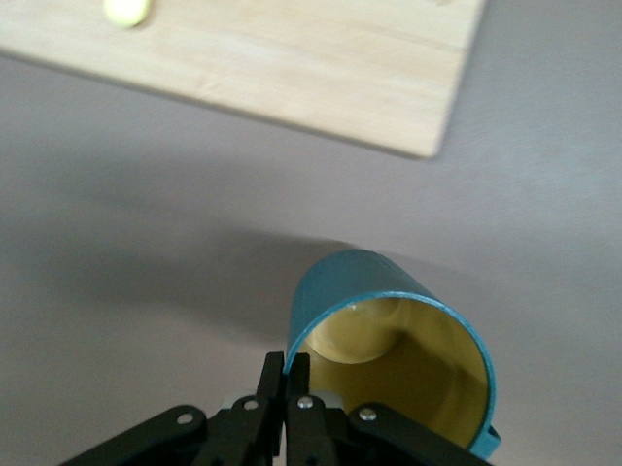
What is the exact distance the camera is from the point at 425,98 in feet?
0.747

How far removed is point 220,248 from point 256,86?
110mm

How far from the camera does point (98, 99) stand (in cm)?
25.0

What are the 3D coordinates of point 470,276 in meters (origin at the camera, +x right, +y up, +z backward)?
(0.109, -0.029, -0.261)

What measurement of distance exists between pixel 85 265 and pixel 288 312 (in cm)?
15.2

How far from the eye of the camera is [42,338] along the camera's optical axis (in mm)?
286

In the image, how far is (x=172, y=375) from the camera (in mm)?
284

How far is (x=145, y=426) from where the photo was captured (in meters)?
0.105

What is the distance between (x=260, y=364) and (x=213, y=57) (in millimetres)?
212

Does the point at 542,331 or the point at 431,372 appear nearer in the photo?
the point at 431,372

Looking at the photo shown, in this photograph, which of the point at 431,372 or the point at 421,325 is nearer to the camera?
the point at 431,372

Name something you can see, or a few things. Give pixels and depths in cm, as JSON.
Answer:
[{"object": "dark teal cup", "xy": [369, 283], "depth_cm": 15.3}]

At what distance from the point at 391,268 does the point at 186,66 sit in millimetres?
175

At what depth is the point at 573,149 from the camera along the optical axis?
0.242 meters

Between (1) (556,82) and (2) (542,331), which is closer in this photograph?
(1) (556,82)

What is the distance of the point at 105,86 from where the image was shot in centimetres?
24.7

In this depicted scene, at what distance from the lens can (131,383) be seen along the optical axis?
288mm

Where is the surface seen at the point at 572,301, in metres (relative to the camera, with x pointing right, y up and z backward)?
(0.181, -0.047, -0.260)
